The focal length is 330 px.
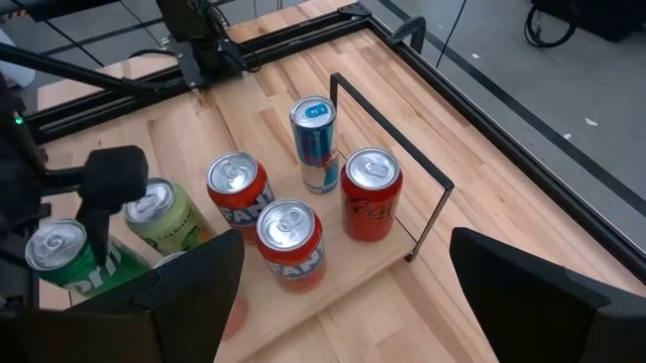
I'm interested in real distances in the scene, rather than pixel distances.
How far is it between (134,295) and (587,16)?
284.3 centimetres

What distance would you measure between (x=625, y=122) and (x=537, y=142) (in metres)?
0.484

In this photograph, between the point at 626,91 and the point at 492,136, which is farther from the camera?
the point at 626,91

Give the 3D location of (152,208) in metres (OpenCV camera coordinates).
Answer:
(-0.169, 0.025, 0.327)

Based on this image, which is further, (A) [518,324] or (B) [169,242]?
(B) [169,242]

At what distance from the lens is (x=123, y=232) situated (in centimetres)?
49.7

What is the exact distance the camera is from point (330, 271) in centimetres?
40.2

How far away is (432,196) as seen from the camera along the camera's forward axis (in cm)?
50.5

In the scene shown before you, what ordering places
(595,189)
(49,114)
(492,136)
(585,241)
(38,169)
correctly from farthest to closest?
(595,189) → (49,114) → (492,136) → (585,241) → (38,169)

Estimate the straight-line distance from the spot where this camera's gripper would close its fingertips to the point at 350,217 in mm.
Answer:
274

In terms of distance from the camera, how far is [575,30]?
6.903ft

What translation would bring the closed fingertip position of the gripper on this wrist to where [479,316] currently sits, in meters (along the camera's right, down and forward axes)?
(0.034, 0.019, -0.018)

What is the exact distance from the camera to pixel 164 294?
2.50 inches

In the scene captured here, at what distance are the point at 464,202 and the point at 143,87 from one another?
0.626 m

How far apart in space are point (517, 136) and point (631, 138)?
1.731ft

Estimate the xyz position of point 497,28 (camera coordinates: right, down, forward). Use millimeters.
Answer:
(1190, -1042, 2189)

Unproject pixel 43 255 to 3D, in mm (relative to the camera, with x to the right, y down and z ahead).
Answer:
(-255, 67, 298)

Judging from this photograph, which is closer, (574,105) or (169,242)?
(169,242)

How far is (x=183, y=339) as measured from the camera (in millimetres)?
69

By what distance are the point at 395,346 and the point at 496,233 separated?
216 millimetres

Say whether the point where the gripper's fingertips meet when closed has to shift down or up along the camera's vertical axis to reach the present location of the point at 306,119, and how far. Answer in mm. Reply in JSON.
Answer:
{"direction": "up", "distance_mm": 90}

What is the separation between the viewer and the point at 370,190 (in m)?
0.324

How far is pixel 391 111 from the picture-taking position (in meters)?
0.614

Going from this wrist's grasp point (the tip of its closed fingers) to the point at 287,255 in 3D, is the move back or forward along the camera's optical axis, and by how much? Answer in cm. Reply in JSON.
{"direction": "forward", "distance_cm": 18.8}

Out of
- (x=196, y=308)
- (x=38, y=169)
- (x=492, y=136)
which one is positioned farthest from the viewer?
(x=492, y=136)

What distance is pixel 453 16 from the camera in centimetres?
232.9

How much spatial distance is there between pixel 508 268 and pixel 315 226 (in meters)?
0.236
